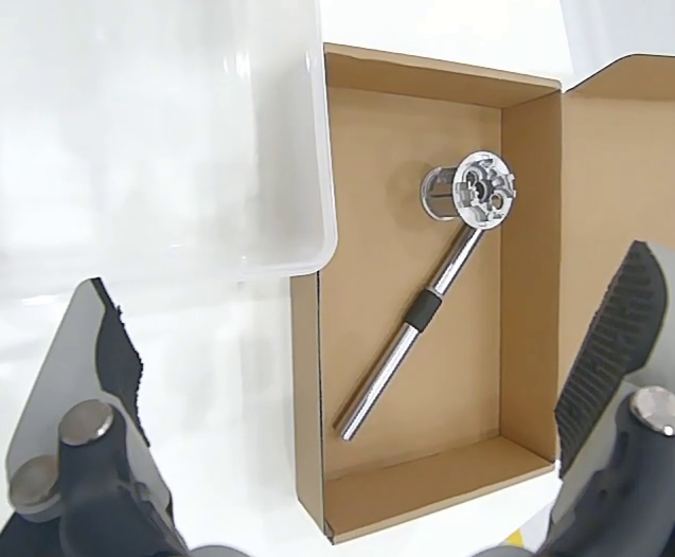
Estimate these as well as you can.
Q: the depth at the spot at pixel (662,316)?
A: 79 mm.
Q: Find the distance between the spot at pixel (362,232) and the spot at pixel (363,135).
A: 76 mm.
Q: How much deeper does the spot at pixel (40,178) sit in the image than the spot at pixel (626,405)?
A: 230 mm.
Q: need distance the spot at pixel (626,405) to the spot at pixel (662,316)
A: 17 mm.
